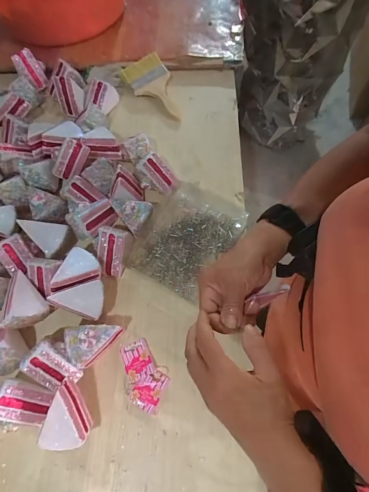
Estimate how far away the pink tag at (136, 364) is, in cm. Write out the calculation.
Edges: (124, 346), (139, 380)
Real size ≈ 6.3 cm
Apparent size = √((139 - 124)² + (380 - 346)²) = 37 px
Focal length ≈ 290 px
Distance = focal length · real size / apparent size = 290 · 6.3 / 37 = 49.4 cm
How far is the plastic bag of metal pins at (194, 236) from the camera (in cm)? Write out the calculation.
Edges: (214, 194), (161, 284)
Real size ≈ 21.0 cm
Apparent size = √((214 - 161)² + (284 - 194)²) = 104 px
Distance = focal length · real size / apparent size = 290 · 21.0 / 104 = 58.6 cm
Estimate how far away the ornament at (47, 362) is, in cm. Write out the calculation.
Edges: (35, 346), (76, 382)
Real size ≈ 8.7 cm
Apparent size = √((76 - 35)² + (382 - 346)²) = 55 px
Distance = focal length · real size / apparent size = 290 · 8.7 / 55 = 45.9 cm
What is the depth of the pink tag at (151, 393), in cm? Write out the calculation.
Edges: (162, 370), (138, 408)
Real size ≈ 7.2 cm
Apparent size = √((162 - 138)² + (408 - 370)²) = 45 px
Distance = focal length · real size / apparent size = 290 · 7.2 / 45 = 46.4 cm
